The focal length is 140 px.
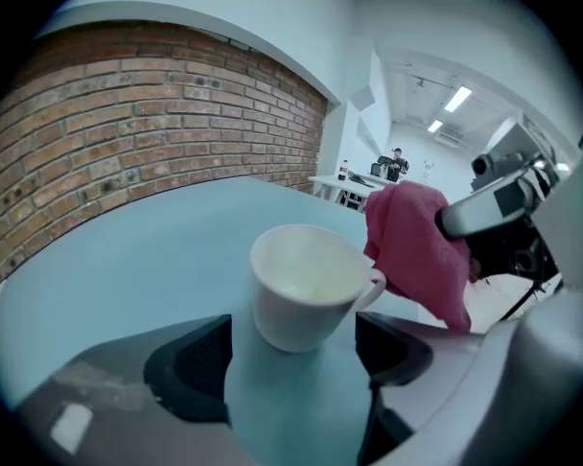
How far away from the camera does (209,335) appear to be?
0.161 ft

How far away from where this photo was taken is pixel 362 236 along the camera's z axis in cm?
32.7

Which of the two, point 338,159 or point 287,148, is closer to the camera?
point 287,148

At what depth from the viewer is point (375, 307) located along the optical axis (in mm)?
166

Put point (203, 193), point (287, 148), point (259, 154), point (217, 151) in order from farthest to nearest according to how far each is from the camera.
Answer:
1. point (287, 148)
2. point (259, 154)
3. point (217, 151)
4. point (203, 193)

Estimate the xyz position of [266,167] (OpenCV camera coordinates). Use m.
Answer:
(-0.154, -0.405, 0.844)

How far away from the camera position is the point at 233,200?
415 millimetres

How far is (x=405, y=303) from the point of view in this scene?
0.564 feet

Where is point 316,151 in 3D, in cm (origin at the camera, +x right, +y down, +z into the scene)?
(23.1, -74.0, 122.4)

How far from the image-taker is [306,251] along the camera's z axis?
0.127 meters

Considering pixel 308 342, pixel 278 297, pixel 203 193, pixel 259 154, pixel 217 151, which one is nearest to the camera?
pixel 278 297

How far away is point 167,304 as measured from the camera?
130 mm

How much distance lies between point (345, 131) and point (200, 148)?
1.171 metres

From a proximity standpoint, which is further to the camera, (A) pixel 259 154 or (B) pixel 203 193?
(A) pixel 259 154

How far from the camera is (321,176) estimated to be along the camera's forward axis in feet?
3.448

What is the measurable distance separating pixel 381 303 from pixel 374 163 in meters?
2.959

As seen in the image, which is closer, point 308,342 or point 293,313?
point 293,313

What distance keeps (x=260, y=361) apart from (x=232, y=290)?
9.1 centimetres

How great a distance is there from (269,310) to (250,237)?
0.202 meters

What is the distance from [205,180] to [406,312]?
0.776 metres

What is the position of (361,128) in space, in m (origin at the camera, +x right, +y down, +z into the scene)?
(0.988, -1.476, 1.700)

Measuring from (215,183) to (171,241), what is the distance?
1.385ft

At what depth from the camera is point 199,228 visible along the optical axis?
27.2 cm
